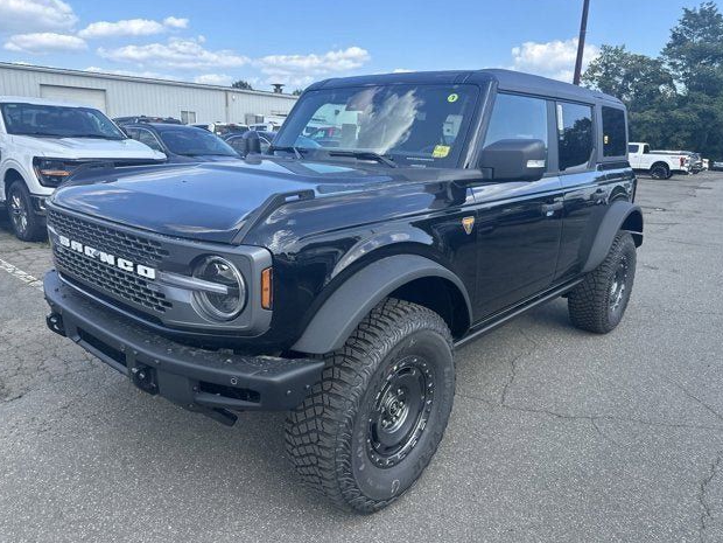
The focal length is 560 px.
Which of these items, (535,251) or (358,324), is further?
(535,251)

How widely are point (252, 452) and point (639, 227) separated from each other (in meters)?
4.01

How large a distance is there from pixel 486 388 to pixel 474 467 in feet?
3.17

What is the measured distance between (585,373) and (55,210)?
11.8ft

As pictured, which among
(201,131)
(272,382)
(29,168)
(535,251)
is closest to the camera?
(272,382)

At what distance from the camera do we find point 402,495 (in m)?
2.64

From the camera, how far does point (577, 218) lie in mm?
4028

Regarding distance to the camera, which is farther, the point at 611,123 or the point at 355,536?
the point at 611,123

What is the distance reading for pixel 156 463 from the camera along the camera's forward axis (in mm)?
2821

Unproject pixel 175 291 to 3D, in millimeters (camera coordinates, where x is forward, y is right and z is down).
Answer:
(2143, -712, 76)

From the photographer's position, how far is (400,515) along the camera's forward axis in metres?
2.52

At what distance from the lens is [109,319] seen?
2.53m

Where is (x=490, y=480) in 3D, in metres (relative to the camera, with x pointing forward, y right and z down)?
(2.76, 0.64, 1.03)

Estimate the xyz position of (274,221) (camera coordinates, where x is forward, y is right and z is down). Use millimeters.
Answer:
(2080, -323, -186)

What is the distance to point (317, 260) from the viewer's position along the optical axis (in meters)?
2.15

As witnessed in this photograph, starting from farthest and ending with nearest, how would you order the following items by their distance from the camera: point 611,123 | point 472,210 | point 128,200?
point 611,123 → point 472,210 → point 128,200

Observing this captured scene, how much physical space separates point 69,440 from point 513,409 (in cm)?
256

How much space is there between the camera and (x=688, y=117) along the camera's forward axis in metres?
43.6

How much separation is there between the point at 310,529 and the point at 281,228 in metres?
1.31

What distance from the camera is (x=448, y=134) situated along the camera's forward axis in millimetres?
3102

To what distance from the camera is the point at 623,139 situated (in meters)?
5.01

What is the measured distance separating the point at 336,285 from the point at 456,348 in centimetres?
105

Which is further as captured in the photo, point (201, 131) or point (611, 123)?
point (201, 131)
